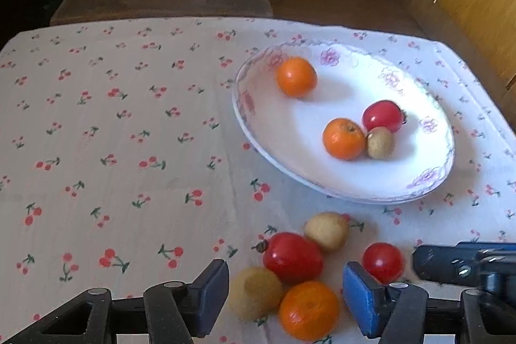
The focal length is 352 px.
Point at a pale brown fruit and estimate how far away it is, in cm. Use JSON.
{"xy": [327, 231], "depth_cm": 21.5}
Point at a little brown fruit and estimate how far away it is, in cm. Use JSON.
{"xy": [379, 142], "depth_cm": 26.0}
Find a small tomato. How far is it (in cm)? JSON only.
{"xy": [382, 261], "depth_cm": 21.0}
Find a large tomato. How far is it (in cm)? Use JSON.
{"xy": [293, 258], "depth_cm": 19.9}
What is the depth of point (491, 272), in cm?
10.7
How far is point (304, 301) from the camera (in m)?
0.18
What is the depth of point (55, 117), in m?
0.24
